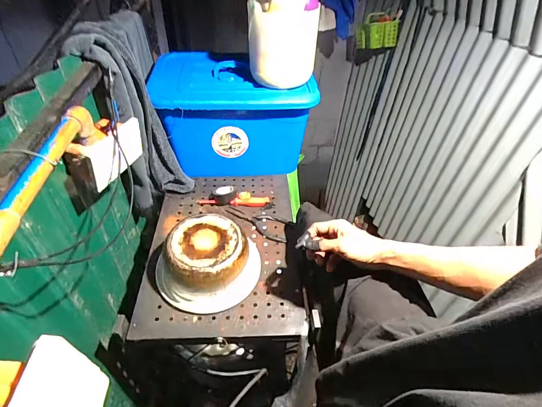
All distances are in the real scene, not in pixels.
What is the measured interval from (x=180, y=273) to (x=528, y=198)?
921 mm

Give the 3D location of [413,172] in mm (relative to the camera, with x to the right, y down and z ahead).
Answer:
(635, -138, 1415)

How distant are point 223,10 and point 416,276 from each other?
2.943 ft

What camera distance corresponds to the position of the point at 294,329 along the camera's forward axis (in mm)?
557

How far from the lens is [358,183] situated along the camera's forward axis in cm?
206.1

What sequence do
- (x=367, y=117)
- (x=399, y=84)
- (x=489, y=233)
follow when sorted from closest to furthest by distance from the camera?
(x=489, y=233), (x=399, y=84), (x=367, y=117)

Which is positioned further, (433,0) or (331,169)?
(331,169)

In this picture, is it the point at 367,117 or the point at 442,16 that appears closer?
the point at 442,16

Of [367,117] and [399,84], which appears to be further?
[367,117]

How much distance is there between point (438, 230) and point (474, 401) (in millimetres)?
1185

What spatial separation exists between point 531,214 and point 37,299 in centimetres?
110.2

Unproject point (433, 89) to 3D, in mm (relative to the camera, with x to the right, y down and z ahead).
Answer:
(650, -457, 1268)

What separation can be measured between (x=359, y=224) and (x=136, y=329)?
169.0 cm

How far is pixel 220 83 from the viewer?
29.07 inches

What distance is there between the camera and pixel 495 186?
0.983m

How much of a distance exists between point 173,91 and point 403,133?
118.2 centimetres

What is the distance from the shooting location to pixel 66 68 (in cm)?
48.7

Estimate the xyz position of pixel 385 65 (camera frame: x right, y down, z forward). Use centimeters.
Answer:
(56.2, -67.6, 155.6)

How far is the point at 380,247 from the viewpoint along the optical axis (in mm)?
474

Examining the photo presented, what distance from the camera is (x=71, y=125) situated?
0.404 meters

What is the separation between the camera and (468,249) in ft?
1.385

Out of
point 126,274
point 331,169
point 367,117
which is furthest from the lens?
point 331,169

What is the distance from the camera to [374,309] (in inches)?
19.02
